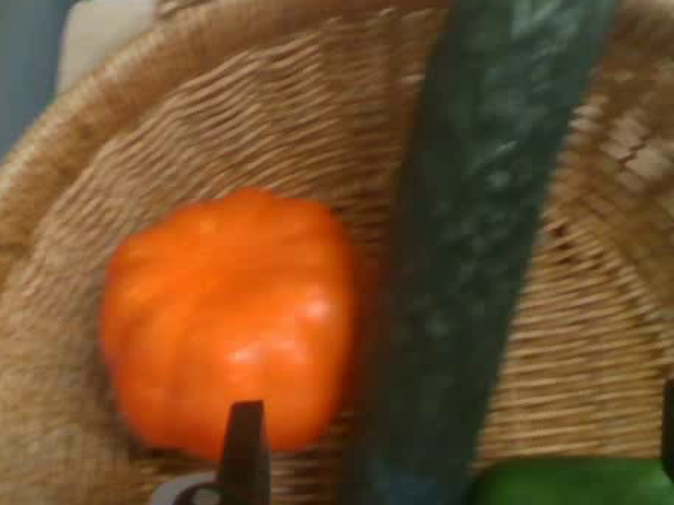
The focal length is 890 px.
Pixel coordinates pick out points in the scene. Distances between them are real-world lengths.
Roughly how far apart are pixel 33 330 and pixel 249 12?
11.3cm

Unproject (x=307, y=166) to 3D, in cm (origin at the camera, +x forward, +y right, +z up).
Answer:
(29.7, -1.0, 2.9)

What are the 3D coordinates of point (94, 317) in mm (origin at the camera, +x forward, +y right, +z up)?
(278, -76, -20)

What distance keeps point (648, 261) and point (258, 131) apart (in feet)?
0.422

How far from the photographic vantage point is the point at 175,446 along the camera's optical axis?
0.245 m

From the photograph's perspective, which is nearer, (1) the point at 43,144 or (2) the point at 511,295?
(2) the point at 511,295

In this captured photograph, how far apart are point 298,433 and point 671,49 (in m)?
0.141

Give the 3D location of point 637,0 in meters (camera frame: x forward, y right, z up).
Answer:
(0.236, 0.077, 0.064)

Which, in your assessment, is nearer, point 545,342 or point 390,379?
point 390,379

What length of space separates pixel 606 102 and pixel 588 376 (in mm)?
83

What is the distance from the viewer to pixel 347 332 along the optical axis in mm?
239

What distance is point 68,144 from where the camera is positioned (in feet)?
0.848

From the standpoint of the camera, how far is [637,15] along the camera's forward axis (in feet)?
0.786

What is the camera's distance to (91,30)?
0.328 metres

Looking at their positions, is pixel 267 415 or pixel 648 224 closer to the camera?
pixel 267 415

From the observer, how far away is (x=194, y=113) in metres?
0.277

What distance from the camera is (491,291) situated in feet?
0.694

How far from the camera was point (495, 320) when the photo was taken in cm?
21.4

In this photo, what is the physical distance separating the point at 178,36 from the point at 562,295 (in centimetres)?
14.2

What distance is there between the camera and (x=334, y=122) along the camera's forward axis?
29.0cm

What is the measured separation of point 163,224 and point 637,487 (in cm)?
14.4
